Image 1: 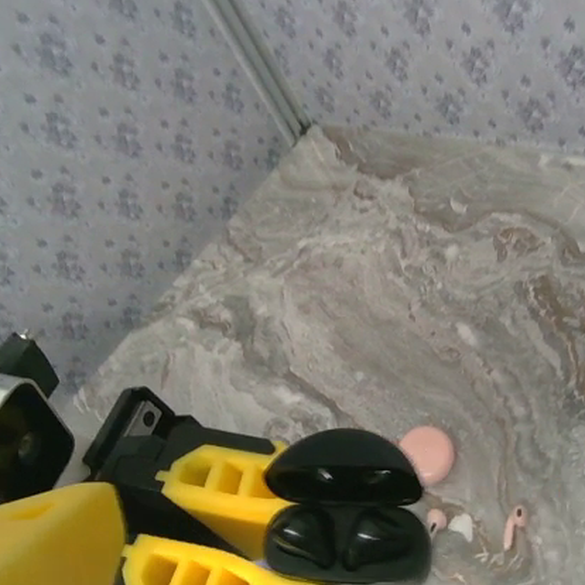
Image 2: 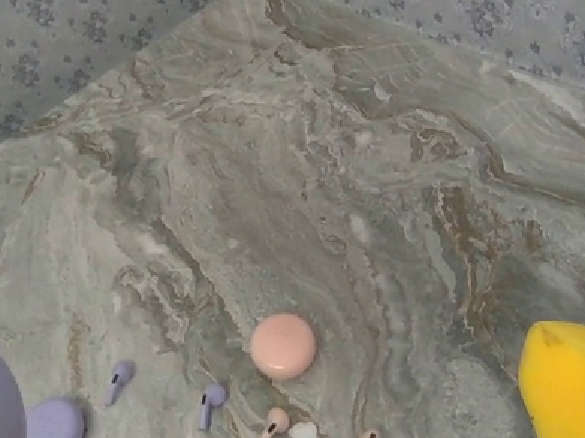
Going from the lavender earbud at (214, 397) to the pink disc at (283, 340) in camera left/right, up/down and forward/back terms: 2.0 inches right, 1.6 inches up and 0.3 inches forward.
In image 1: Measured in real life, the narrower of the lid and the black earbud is the black earbud.
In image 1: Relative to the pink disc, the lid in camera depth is closer.
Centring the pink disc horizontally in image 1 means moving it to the left.
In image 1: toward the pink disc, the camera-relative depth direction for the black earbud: farther
